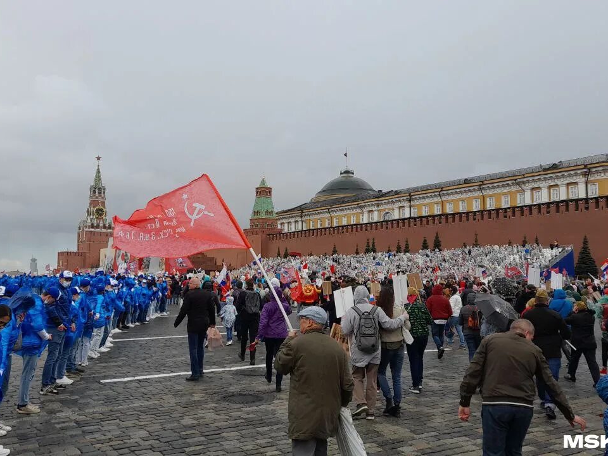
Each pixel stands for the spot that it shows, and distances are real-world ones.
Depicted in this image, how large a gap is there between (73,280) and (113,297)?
2557 millimetres

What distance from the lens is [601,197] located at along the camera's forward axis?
35.9 meters

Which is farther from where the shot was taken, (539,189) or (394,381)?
(539,189)

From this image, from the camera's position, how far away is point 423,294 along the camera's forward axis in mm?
15945

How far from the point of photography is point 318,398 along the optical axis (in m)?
4.01

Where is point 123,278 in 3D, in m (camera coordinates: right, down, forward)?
(-5.50, 1.54, 16.10)

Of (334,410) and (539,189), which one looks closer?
(334,410)

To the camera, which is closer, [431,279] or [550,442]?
[550,442]

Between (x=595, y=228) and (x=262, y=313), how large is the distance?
109 feet

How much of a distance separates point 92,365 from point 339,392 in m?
7.20

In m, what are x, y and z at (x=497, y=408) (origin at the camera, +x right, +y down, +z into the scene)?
(1.43, 1.34, 4.06)

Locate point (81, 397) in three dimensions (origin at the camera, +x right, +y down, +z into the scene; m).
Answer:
(-3.11, 2.37, 7.34)

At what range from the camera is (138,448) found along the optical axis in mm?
5297

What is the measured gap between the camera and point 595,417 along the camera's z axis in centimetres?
674

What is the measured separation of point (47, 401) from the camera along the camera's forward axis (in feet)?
23.2

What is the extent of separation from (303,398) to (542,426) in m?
3.78

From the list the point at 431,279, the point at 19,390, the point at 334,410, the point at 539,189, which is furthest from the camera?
the point at 539,189

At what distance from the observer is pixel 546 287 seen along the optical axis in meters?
18.9

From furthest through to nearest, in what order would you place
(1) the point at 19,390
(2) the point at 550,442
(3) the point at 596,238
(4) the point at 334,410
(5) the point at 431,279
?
(3) the point at 596,238 → (5) the point at 431,279 → (1) the point at 19,390 → (2) the point at 550,442 → (4) the point at 334,410

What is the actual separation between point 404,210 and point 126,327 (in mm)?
49170

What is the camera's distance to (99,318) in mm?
9771

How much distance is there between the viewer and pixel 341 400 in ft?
13.7

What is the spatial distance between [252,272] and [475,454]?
3629cm
